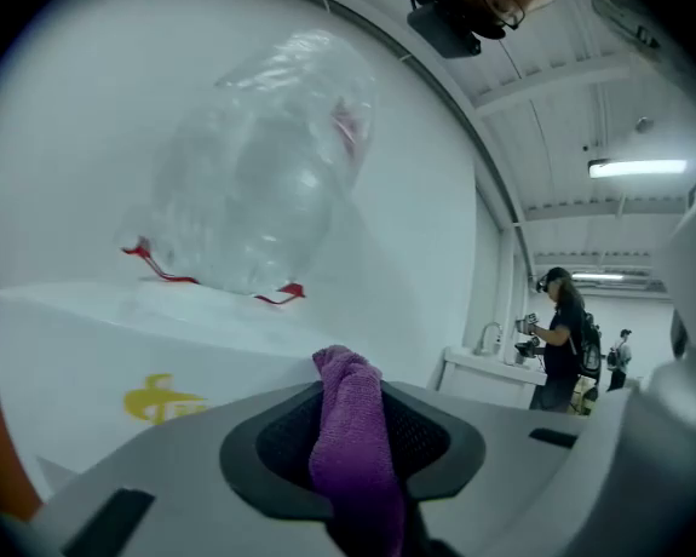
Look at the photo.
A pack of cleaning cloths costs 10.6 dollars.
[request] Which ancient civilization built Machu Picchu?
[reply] The Inca
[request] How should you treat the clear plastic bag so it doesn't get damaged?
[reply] Grip it gently and avoid tearing it
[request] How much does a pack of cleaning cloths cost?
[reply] 10.6 dollars
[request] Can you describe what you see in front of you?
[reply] My gripper is holding a purple cloth near a clear plastic bag with red drawstrings on a white surface, while people wearing backpacks stand in the background of a bright white room.
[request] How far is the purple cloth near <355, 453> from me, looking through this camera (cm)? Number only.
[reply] 5.8
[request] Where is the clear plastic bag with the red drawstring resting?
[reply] On the white surface, against the wall
